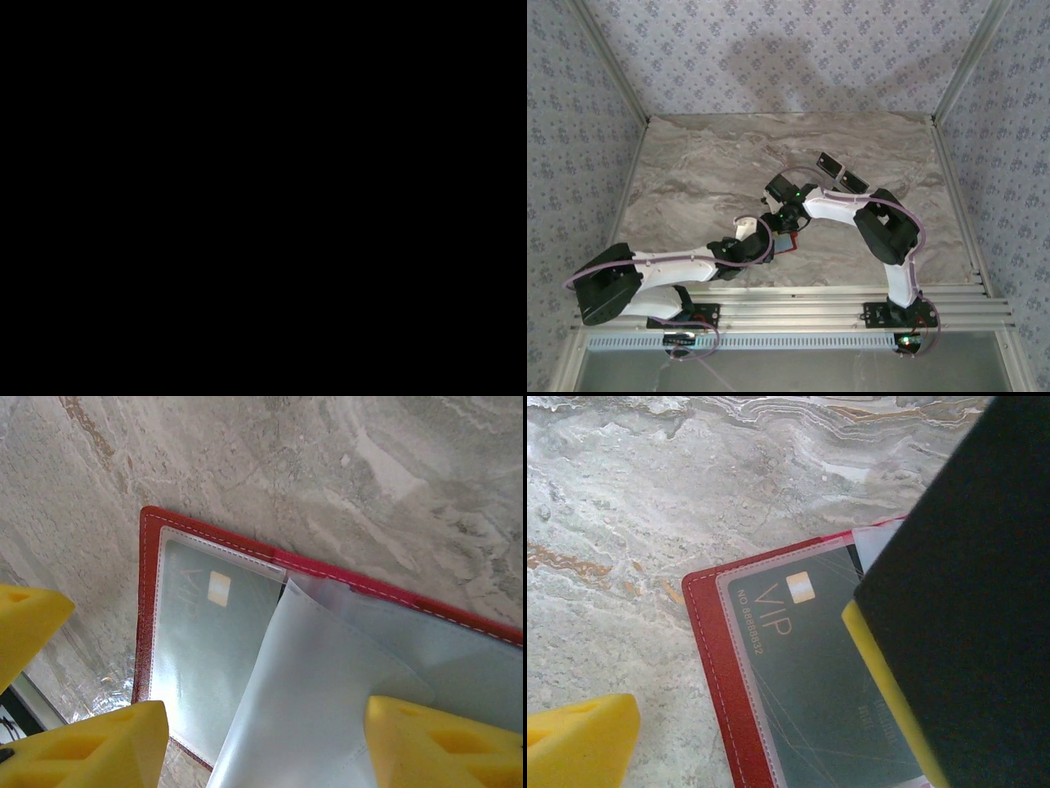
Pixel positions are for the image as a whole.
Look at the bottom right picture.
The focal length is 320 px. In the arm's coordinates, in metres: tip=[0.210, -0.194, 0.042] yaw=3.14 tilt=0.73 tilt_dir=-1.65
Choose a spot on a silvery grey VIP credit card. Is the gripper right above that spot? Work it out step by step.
Silvery grey VIP credit card: pixel (812, 673)
Spot straight below the gripper: (792, 707)
Offset right in the picture ≈ 0.008 m
Offset up in the picture ≈ 0.012 m
Picture right, in the arm's axes = (cos(yaw), sin(yaw)) = (cos(3.14), sin(3.14)) = (-1.000, 0.002)
Picture up, in the arm's axes = (-sin(yaw), cos(yaw)) = (-0.002, -1.000)
Move = offset right * picture right + offset up * picture up = 0.008 * (-1.000, 0.002) + 0.012 * (-0.002, -1.000) = (-0.008, -0.012) m
Goal = tip + move = (0.210, -0.194) + (-0.008, -0.012) = (0.202, -0.206) m
Distance to move = sqrt((-0.008)^2 + (-0.012)^2) = 0.014 m
Lined up (within 0.02 m)? 0.014 < 0.02, so yes
